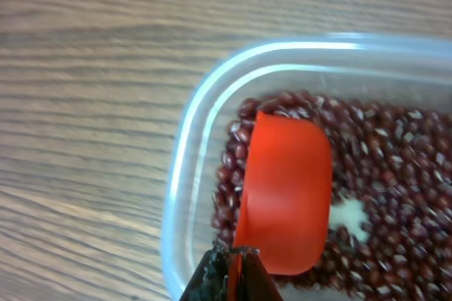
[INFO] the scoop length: 2.4 inches
